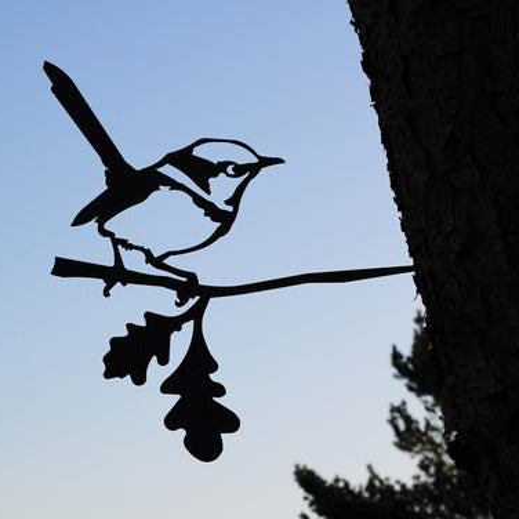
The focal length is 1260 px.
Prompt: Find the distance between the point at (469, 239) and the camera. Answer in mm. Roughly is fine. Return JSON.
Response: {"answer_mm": 579}

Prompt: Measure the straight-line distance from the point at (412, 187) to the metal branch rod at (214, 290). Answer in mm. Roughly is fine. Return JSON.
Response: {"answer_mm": 133}

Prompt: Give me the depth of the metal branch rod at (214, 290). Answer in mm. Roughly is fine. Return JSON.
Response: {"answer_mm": 679}

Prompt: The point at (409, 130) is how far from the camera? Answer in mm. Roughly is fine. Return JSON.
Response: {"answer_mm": 605}

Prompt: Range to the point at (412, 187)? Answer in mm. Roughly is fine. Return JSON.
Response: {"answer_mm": 602}

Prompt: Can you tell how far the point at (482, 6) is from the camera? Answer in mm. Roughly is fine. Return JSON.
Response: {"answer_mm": 605}

